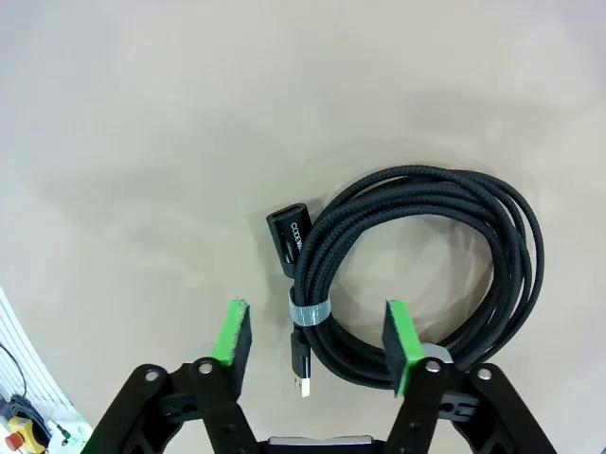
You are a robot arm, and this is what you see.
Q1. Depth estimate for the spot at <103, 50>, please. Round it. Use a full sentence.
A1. The spot at <103, 50> appears at a camera distance of 5 in.

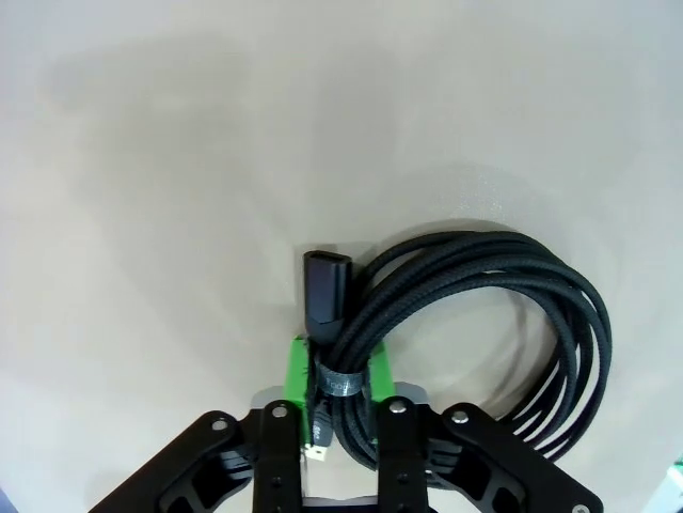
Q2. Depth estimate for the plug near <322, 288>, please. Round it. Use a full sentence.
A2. The plug near <322, 288> appears at a camera distance of 5 in.

